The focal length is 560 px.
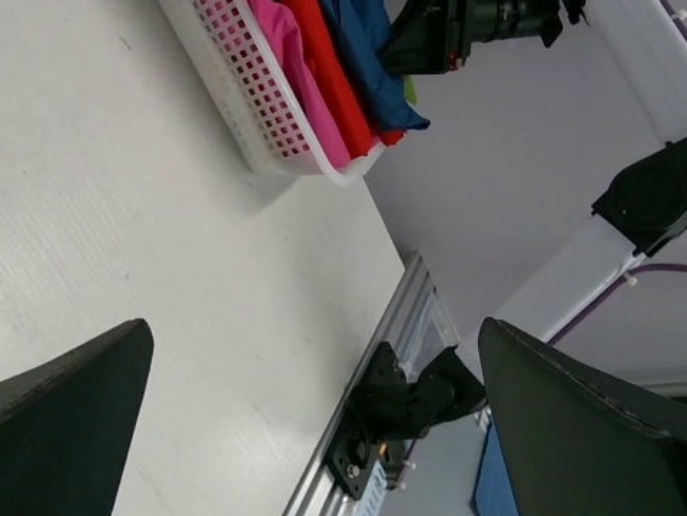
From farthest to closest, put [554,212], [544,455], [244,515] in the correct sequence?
[554,212], [244,515], [544,455]

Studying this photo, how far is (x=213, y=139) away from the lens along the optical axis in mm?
539

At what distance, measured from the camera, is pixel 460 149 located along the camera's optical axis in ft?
2.585

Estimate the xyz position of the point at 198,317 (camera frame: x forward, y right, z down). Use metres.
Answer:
(0.473, -0.124, 0.051)

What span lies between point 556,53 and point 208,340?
531mm

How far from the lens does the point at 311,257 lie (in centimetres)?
64.3

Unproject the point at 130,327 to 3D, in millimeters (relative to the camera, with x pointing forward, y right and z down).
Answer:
(135, -52, 17)

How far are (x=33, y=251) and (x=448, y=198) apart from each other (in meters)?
0.599

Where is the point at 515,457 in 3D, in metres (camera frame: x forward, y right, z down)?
(0.124, 0.038, 0.044)

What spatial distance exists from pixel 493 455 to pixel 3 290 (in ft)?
2.804

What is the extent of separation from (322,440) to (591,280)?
30.9cm

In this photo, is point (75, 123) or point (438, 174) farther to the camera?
point (438, 174)

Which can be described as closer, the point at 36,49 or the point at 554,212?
the point at 36,49

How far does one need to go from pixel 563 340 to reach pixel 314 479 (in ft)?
1.721

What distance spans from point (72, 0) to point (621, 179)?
19.01 inches

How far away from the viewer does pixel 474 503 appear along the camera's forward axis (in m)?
0.880

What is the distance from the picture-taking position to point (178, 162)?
492mm

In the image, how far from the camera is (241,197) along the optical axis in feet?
1.828

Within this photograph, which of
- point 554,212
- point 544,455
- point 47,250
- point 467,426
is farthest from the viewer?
point 467,426

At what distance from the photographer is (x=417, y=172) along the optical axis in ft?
2.715

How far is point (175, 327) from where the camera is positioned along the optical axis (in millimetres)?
449

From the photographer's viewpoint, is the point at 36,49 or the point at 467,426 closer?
the point at 36,49

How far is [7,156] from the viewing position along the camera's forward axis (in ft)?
1.175
